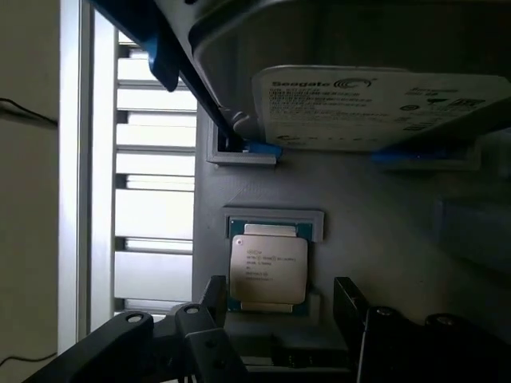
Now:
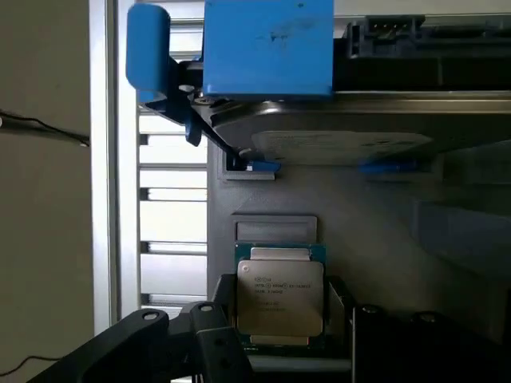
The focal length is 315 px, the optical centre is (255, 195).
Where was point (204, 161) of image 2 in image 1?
[193, 144]
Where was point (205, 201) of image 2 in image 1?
[192, 191]
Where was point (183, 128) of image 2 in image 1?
[169, 104]
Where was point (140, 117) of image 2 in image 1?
[119, 91]
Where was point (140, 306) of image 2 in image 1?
[113, 312]
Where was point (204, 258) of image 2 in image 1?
[190, 257]
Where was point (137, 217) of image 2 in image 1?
[112, 207]
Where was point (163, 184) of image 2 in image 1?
[144, 170]
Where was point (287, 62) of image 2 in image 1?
out of view
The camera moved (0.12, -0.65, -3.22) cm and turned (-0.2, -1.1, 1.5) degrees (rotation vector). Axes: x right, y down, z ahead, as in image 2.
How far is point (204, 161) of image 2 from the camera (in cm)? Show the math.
In image 1: (193, 144)
Lens distortion: small
Corrected for the turn = (193, 144) rotated by (0.2, 1.1, -1.5) degrees = (198, 145)
Disparity in y = 145 - 161 = -16 px
Pixels from centre = 145 - 195 = -50 px
Depth = (focal length × move down - pixels from centre × move ahead) / disparity = (315 × (-0.65) - (-50) × (-3.22)) / (-16) = (-204.75 - 161) / (-16) = -365.75 / (-16) = 22.9 cm
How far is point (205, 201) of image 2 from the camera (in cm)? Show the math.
In image 1: (192, 191)
Lens distortion: small
Corrected for the turn = (192, 191) rotated by (0.2, 1.1, -1.5) degrees = (198, 191)
Disparity in y = 191 - 201 = -10 px
Pixels from centre = 191 - 195 = -4 px
Depth = (focal length × move down - pixels from centre × move ahead) / disparity = (315 × (-0.65) - (-4) × (-3.22)) / (-10) = (-204.75 - 12.88) / (-10) = -217.63 / (-10) = 21.8 cm
